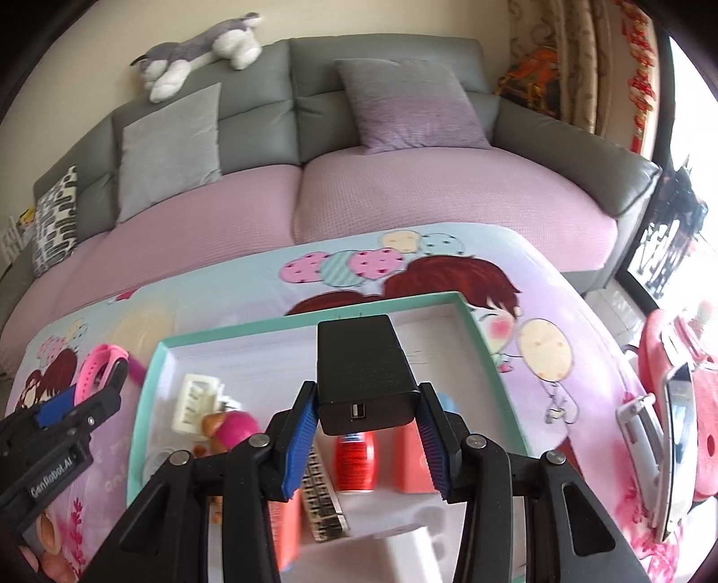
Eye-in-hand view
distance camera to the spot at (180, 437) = 18.3cm
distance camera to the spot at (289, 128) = 72.9cm
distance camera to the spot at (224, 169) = 69.6cm
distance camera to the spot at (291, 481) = 6.9cm
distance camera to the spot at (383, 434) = 18.3cm
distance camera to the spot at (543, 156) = 61.3cm
